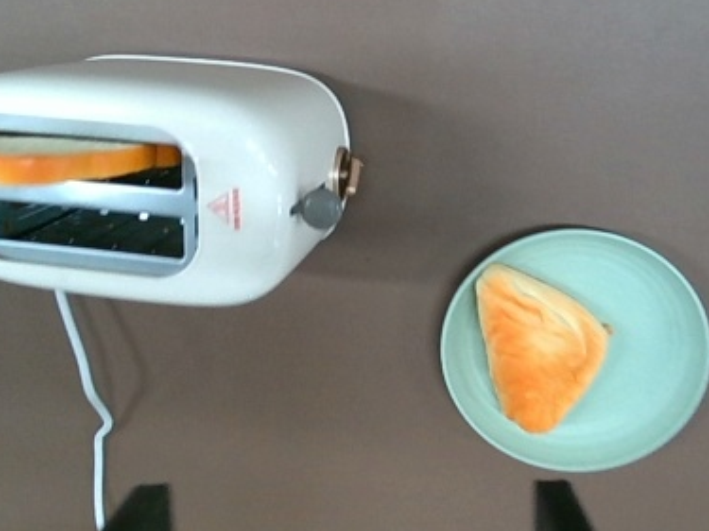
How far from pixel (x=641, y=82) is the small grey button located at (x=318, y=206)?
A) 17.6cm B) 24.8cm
B
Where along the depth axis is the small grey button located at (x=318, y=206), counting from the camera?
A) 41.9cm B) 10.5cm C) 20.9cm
A
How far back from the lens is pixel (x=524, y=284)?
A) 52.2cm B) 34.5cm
A
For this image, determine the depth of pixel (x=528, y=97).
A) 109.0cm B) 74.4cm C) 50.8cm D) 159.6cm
C
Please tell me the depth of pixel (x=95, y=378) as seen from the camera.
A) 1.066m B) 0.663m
B
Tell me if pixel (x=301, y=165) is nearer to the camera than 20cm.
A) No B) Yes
A
